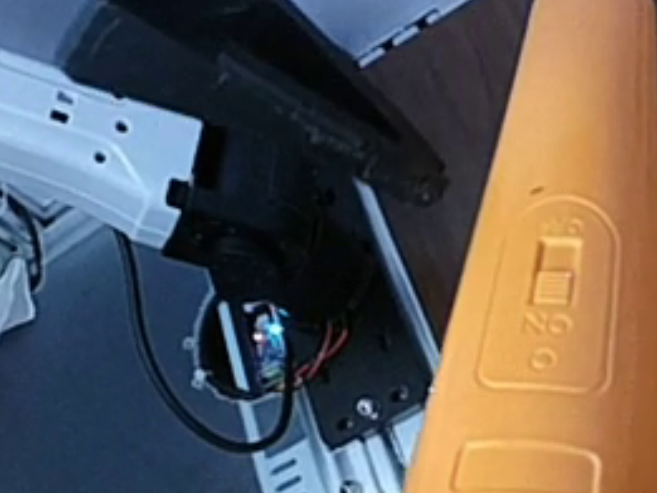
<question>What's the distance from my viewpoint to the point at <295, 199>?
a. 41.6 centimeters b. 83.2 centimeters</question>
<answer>a</answer>
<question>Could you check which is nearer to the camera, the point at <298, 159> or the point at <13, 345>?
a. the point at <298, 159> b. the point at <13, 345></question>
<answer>a</answer>
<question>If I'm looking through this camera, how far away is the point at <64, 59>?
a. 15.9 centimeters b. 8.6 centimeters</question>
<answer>a</answer>
